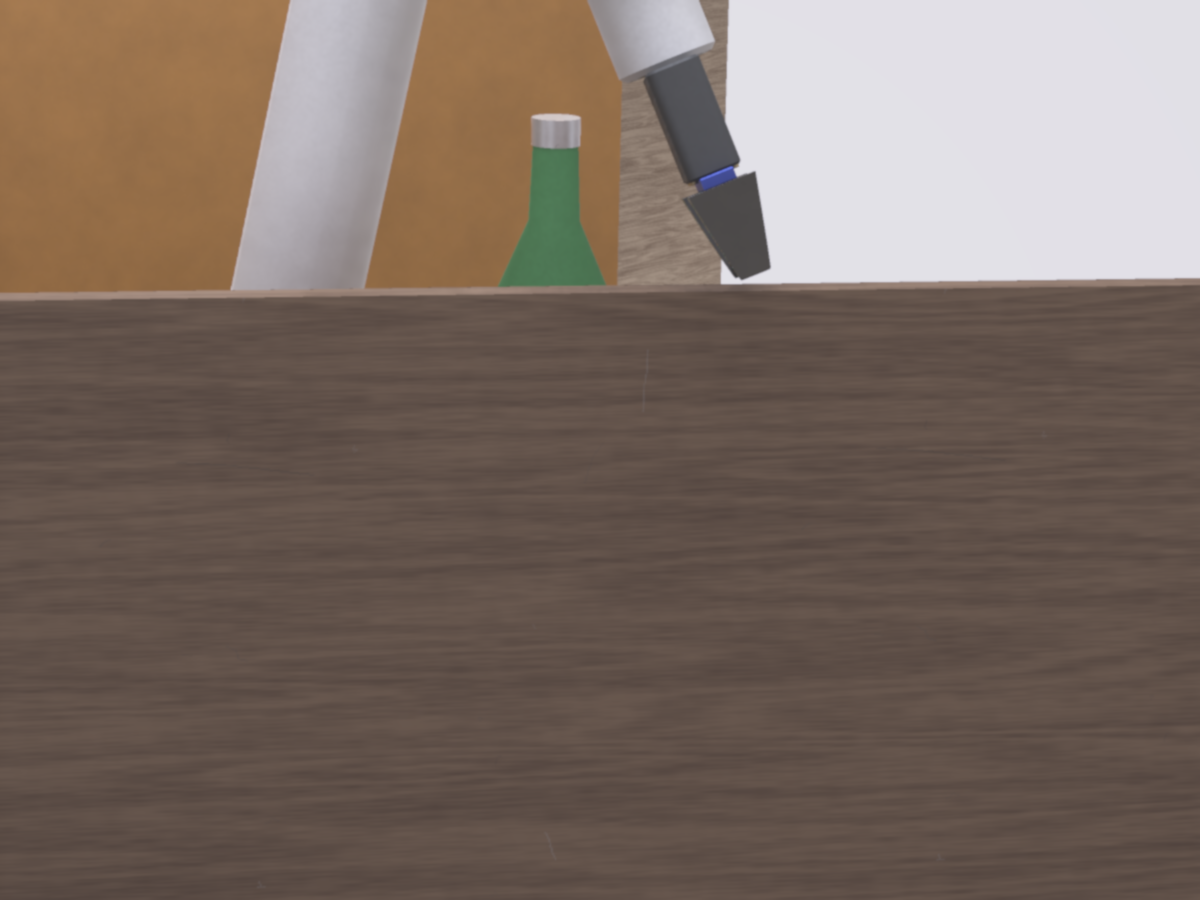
(1) Tell me the distance from the viewpoint to point (225, 483). Give it in cm. No need to be exact. Spell it out.
Solution: One hundred ninety-nine centimetres.
(2) Tell me the distance from the viewpoint to point (586, 26). Give it in cm. No need to be exact. Spell it out.
Solution: Three hundred ninety-eight centimetres.
(3) Tell me the distance from the viewpoint to point (693, 50). Give it in cm. No need to be exact. Spell it out.
Solution: One hundred ninety-eight centimetres.
(4) Tell me the distance from the viewpoint to point (910, 416). Give it in cm. No need to be exact. Spell it out.
Solution: Two hundred five centimetres.
(5) Tell me the distance from the viewpoint to point (1134, 573). Give it in cm. No need to be exact. Spell it out.
Solution: Two hundred nine centimetres.
(6) Tell me the distance from the viewpoint to point (359, 240). Give it in cm. No need to be exact. Spell it out.
Solution: Two hundred sixteen centimetres.
(7) Along the viewing direction, how far away is point (112, 838), in cm? No need to be exact. Spell it out.
Solution: Two hundred two centimetres.
(8) Work out how far point (693, 50) is from point (359, 240). Give it in cm. No need to be exact. Spell it out.
Solution: Twenty-six centimetres.
